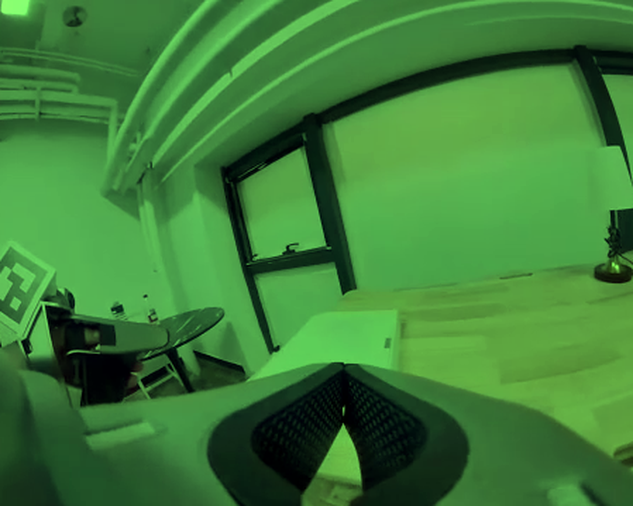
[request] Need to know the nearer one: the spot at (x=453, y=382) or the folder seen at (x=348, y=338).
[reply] the spot at (x=453, y=382)
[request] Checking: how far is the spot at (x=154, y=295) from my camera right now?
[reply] 66.5 in
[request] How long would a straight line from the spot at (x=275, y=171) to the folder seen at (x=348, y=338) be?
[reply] 52.3 in
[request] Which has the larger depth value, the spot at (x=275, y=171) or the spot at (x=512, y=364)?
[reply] the spot at (x=275, y=171)
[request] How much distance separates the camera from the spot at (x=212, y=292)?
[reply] 63.2 in
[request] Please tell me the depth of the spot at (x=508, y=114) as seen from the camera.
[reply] 27.0 in
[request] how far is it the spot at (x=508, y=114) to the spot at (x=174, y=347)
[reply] 74.9 in
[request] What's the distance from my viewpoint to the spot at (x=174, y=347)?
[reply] 32.8 in
